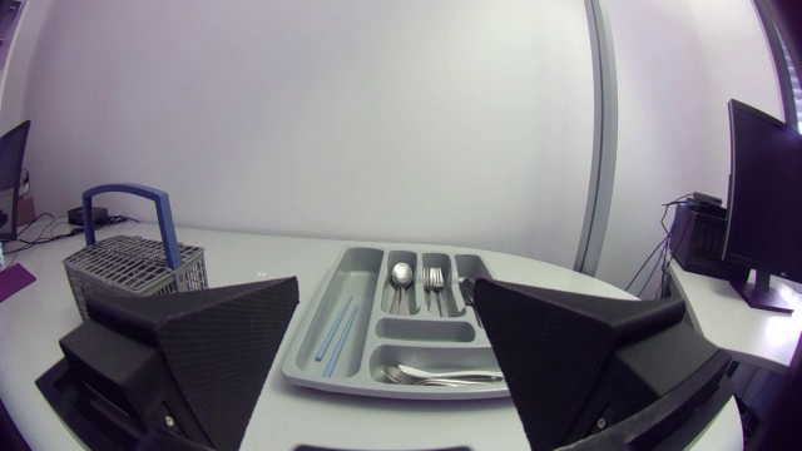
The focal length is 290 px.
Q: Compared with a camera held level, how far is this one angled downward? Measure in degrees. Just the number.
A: 15
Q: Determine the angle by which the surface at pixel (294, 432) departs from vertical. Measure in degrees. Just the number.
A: 90
